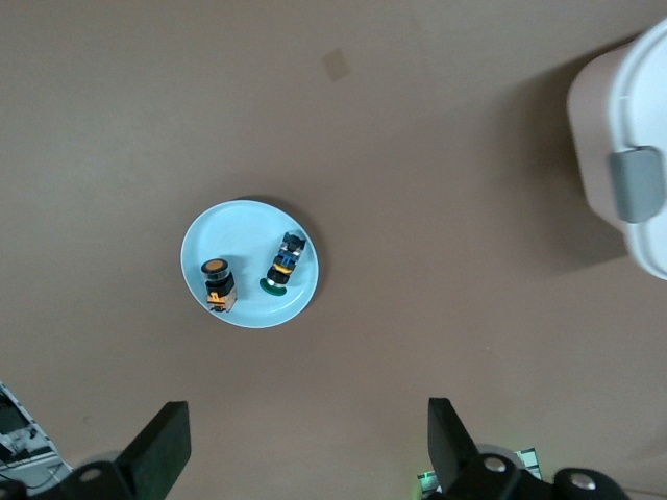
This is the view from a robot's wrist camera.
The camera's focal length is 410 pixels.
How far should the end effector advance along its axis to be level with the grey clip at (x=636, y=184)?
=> Approx. 18.1 cm.
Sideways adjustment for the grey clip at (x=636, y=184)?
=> About 26.0 cm to the right, I think.
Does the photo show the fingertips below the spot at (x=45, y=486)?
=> No.
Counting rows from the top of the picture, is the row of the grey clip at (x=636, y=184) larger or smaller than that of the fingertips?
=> The row number is smaller for the grey clip at (x=636, y=184).
